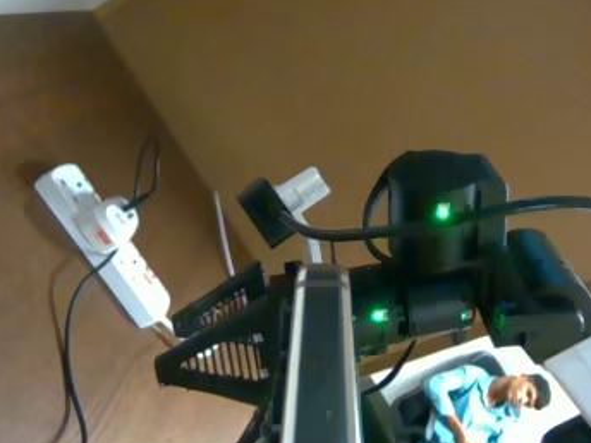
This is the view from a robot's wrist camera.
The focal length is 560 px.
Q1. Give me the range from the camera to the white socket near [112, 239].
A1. 608 mm

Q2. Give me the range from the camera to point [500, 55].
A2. 884 mm

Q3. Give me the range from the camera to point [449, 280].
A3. 359 mm

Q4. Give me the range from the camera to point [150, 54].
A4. 963 mm

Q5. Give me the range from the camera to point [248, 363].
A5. 320 mm

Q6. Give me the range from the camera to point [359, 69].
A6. 922 mm

